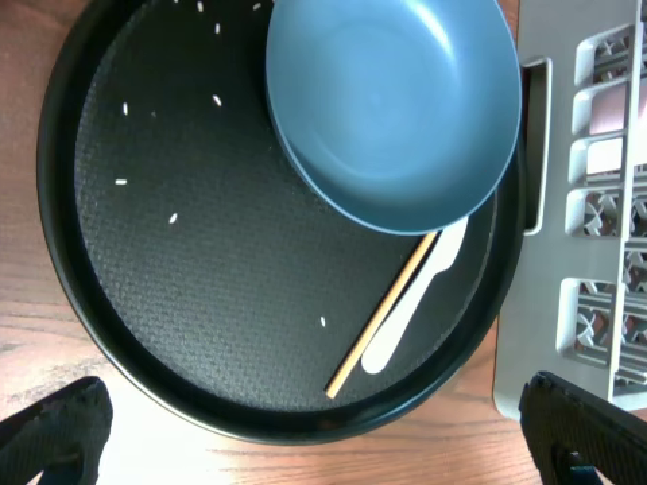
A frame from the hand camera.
Please report the distance between the lens and the spot at pixel (167, 131). I need it in inches.
Around 10.6 inches.
What is the true 3D distance from the spot at pixel (290, 96) to the spot at pixel (374, 185)? I need it in inches.
It comes to 3.5 inches.
how far is it the spot at pixel (330, 462) to the spot at pixel (608, 368)
I need it in inches.
About 8.5 inches.
Please identify which of the spot at pixel (608, 368) and the spot at pixel (449, 387) is nearest the camera.
The closer one is the spot at pixel (608, 368).
how far the spot at pixel (167, 131) from the spot at pixel (512, 46)
I need it in inches.
I'd say 10.0 inches.
What distance separates the spot at pixel (512, 46) from the camera? I need it in inches.
12.8 inches, roughly.
What depth does the camera see the spot at pixel (330, 462) at? I need it in inches.
About 13.1 inches.
